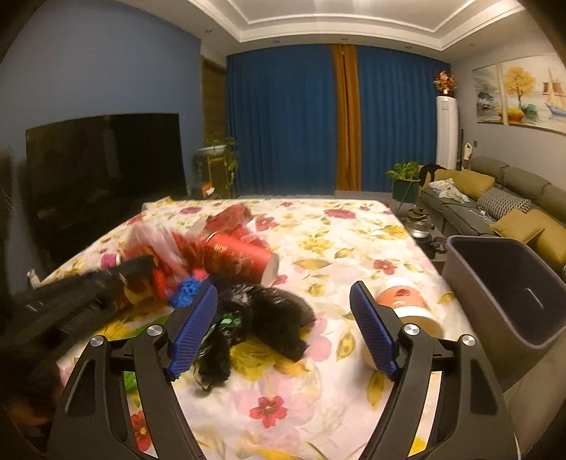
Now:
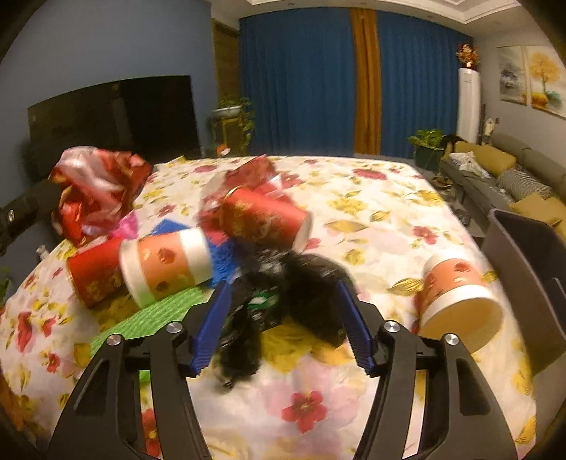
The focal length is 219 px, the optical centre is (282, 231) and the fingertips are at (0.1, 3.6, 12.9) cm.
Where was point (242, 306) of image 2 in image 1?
[215, 325]
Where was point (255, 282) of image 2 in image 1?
[228, 309]
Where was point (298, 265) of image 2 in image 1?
[261, 296]
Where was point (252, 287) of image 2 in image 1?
[225, 312]
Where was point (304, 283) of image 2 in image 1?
[266, 310]
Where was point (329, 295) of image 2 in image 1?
[289, 320]
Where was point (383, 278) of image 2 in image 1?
[341, 306]
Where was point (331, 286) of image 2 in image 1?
[286, 311]
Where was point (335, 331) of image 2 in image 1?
[294, 349]
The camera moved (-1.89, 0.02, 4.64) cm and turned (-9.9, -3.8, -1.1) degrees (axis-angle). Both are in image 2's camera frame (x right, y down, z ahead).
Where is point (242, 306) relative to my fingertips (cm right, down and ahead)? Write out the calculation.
Match in image 1: (215, 325)
Lens distortion: too large to triangulate
Estimated depth ≈ 12.9 cm
Right of the camera ≈ -2.4 cm
Down from the camera ≈ 4.6 cm
Offset = (right, down, depth) - fingertips = (-2.4, 4.6, 12.9) - (0.1, 3.6, 12.9) = (-2.5, 1.0, 0.0) cm
Between the fingers? maybe
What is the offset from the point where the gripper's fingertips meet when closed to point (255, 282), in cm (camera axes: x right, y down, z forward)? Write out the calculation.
Match in image 1: (228, 309)
Lens distortion: too large to triangulate
Estimated depth ≈ 14.8 cm
Right of the camera = (x - centre x) × depth / focal length = (255 - 282) × 14.8 / 219 = -1.8 cm
Down from the camera = (y - centre y) × depth / focal length = (282 - 231) × 14.8 / 219 = 3.4 cm
Offset = (right, down, depth) - fingertips = (-1.8, 3.4, 14.8) - (0.1, 3.6, 12.9) = (-1.9, -0.2, 1.9) cm
Between the fingers? no
